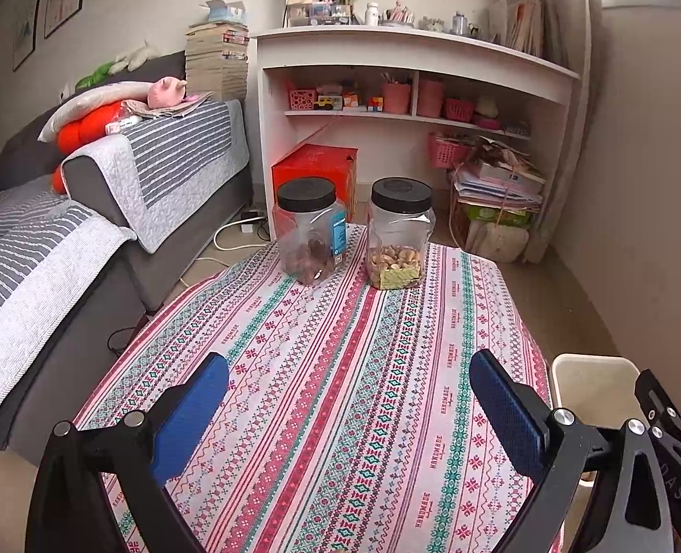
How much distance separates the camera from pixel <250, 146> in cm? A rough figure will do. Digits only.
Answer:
119
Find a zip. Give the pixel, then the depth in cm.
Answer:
can't see any zip
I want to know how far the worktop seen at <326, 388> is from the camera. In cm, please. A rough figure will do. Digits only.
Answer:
36
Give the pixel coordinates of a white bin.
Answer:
<594, 388>
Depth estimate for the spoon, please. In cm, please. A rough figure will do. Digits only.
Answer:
not in the image
